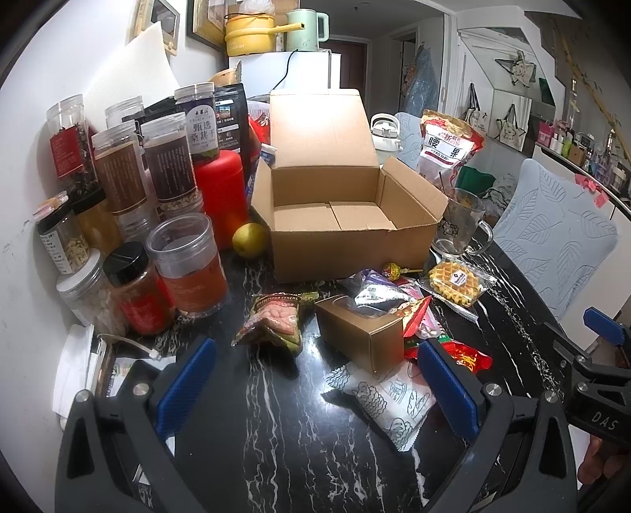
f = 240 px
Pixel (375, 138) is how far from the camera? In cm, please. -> 65.6
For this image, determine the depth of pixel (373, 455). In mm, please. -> 169
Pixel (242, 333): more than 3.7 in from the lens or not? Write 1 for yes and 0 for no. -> 1
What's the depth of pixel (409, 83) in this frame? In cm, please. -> 172.5
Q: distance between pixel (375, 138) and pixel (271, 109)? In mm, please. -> 344
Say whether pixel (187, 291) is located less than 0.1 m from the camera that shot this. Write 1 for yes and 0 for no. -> 0
